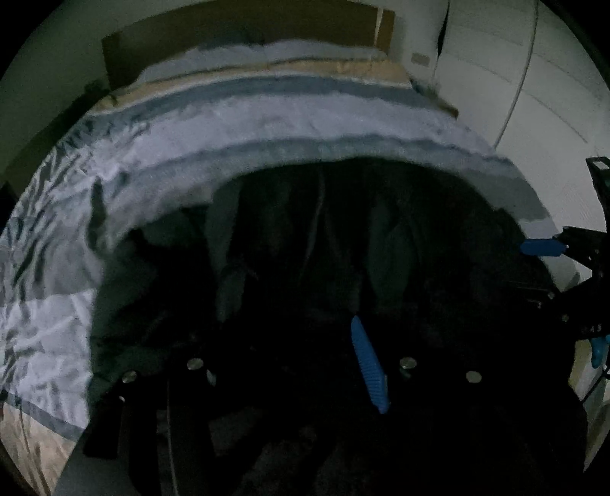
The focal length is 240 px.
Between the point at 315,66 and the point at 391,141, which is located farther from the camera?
the point at 315,66

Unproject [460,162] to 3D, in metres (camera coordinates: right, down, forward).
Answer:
(0.361, -0.214, 0.412)

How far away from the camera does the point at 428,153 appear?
41.6 cm

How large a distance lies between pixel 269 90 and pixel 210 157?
1.401 ft

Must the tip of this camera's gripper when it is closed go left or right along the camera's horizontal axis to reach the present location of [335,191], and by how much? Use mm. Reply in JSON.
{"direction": "right", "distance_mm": 25}

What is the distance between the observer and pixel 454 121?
62.5 centimetres

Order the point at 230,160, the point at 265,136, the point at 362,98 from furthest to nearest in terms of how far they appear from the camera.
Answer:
the point at 362,98, the point at 265,136, the point at 230,160

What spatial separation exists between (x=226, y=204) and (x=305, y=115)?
1.456 ft

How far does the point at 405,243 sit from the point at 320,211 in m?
0.066

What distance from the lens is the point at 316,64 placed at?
2.760 feet

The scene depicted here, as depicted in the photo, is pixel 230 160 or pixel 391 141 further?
pixel 391 141

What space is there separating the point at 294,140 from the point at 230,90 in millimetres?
448

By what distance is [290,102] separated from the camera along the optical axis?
54.1cm

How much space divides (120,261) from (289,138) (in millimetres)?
375

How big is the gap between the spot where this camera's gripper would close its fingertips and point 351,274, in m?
0.049

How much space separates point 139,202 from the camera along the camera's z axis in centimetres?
29.6

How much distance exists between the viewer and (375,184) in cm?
17.6

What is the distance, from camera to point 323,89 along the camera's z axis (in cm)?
63.9

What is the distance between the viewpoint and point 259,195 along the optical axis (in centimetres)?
16.8

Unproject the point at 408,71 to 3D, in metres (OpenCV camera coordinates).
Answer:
(0.798, -1.383, 1.194)

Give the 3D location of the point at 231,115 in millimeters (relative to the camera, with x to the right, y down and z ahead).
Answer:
(-174, -348, 480)

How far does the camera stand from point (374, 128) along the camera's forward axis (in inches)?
18.14

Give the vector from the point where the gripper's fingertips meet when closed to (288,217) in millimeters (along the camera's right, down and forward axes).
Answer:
(-9, -62, 31)

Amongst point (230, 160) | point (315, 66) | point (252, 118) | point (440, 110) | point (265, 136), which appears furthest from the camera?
point (315, 66)

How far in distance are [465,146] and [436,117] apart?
20.8 cm
